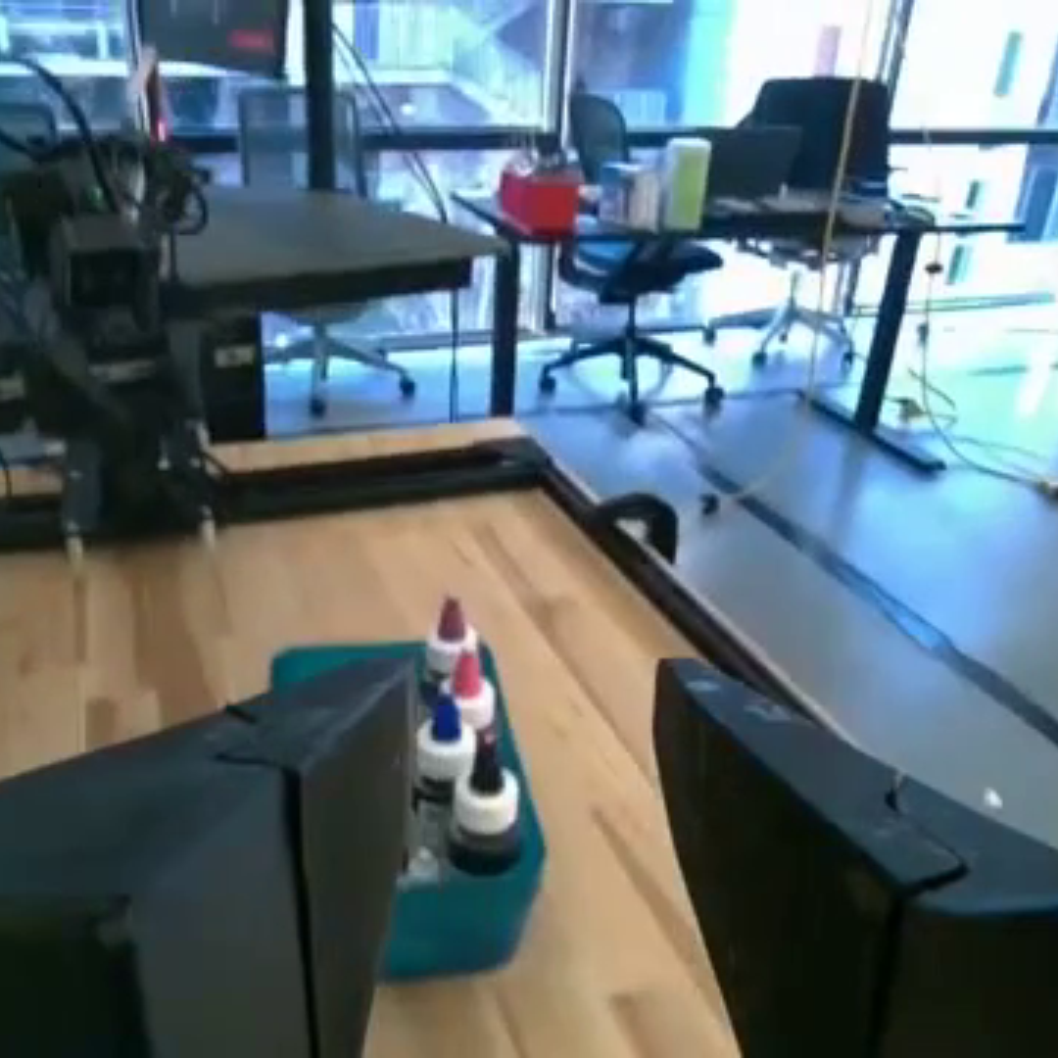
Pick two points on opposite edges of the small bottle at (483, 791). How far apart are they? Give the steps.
Actual size ≈ 5.9 cm
Edge pixels: (483, 739), (483, 874)
Size in pixels = 874 - 739 = 135 px
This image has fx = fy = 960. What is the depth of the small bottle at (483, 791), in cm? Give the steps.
Distance from the camera = focal length · actual size / size in pixels = 960 · 5.9 / 135 = 42.0 cm
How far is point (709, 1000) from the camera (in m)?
0.426
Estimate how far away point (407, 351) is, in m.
3.549
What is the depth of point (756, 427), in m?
3.357
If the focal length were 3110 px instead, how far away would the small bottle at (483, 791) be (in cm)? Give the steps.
Distance from the camera = focal length · actual size / size in pixels = 3110 · 5.9 / 135 = 135.9 cm
